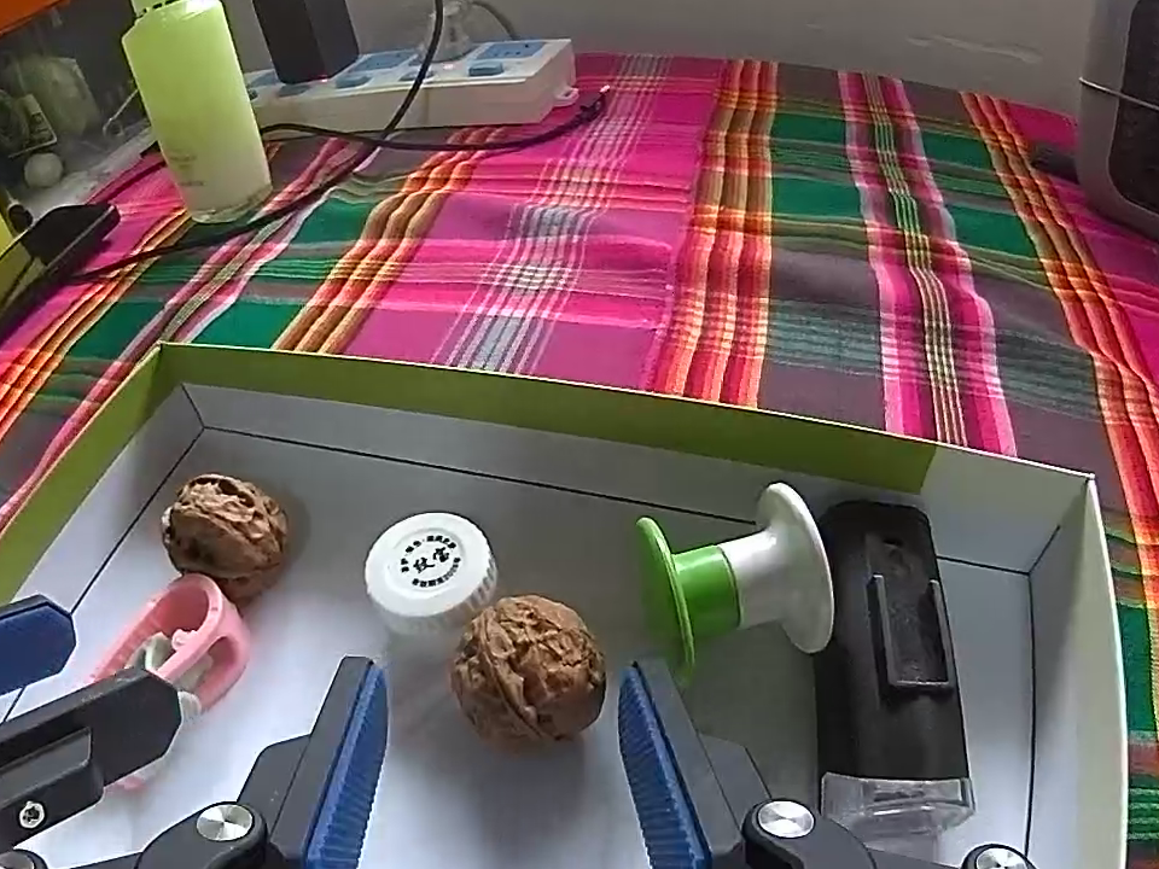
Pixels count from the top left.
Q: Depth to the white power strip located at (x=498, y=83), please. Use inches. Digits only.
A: 12.9
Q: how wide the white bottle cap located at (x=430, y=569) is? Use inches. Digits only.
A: 1.0
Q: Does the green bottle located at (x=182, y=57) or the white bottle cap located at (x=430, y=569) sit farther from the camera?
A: green bottle
